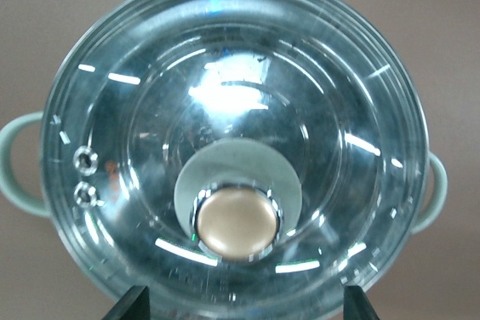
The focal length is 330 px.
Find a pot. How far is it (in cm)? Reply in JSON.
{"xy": [236, 157], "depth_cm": 16.0}
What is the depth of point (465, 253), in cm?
39.8
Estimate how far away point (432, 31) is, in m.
0.33
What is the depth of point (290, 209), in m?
0.17
